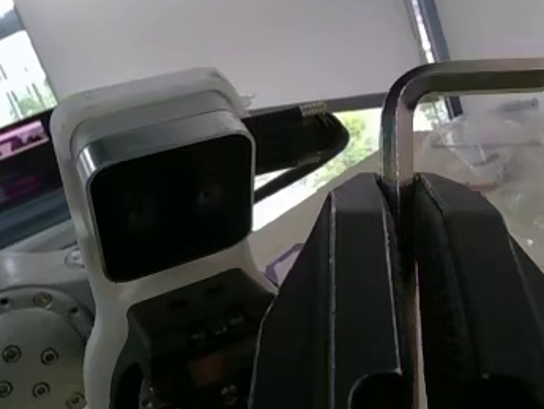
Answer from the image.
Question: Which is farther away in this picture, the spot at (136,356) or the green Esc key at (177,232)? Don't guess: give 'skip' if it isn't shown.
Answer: skip

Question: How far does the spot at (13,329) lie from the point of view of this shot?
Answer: The spot at (13,329) sits about 21.8 centimetres away.

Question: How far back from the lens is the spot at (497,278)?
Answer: It's roughly 6.8 centimetres from the lens.

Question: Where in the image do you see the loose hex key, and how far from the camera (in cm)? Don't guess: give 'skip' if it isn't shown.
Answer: (398,131), 9.4 centimetres

